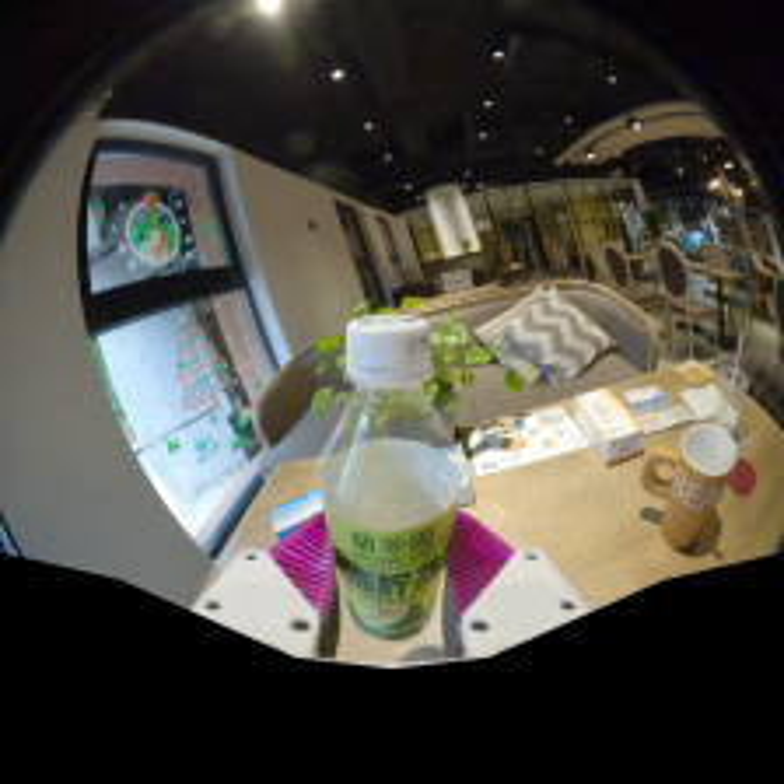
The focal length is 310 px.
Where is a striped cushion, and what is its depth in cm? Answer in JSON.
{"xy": [561, 341], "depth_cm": 112.2}
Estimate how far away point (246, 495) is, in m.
1.268
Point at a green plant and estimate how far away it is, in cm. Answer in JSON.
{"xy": [453, 348], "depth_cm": 53.1}
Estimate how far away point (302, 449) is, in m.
1.146
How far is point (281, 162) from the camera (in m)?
2.029
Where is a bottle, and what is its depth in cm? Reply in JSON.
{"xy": [390, 484], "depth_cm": 9.1}
